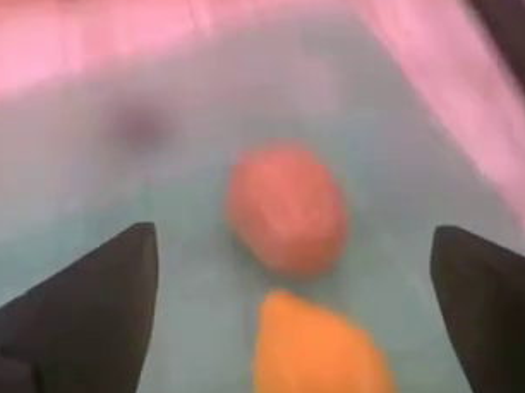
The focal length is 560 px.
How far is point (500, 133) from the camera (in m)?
0.279
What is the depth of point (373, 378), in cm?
16.6
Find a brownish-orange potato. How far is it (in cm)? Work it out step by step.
Location: (287, 206)
Edges: (288, 145), (288, 273)
Size in the image = 273 - 145 = 128 px
Actual size ≈ 4.9 cm
Distance = focal length * actual size / size in the image = 560 * 4.9 / 128 = 21.4 cm
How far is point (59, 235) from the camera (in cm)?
23.8
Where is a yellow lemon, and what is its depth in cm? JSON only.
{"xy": [326, 381], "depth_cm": 16.6}
